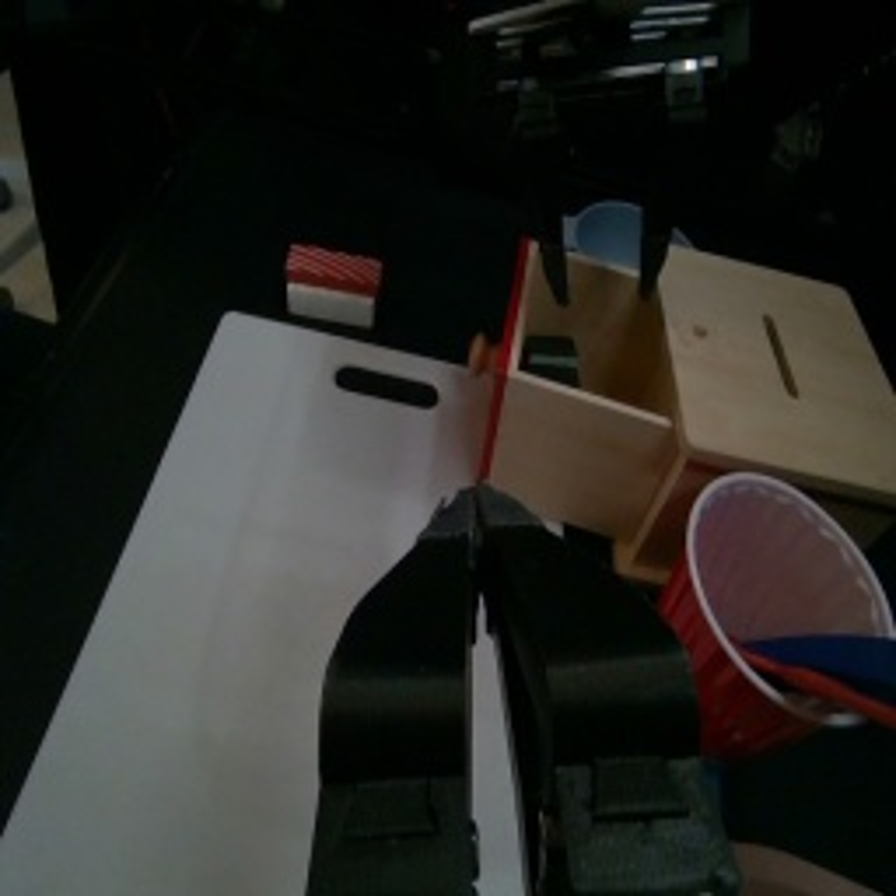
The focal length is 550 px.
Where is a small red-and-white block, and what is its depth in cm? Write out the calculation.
Pixel: (323, 285)
Edges: (287, 276), (376, 294)
Apparent span = √((376 − 287)² + (294 − 276)²) = 91 px
Real span ≈ 6.5 cm
Distance = focal length × real span ÷ apparent span = 550 × 6.5 ÷ 91 = 39.3 cm
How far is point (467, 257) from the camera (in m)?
0.495
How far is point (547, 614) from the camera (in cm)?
8.6
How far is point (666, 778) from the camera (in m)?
0.071
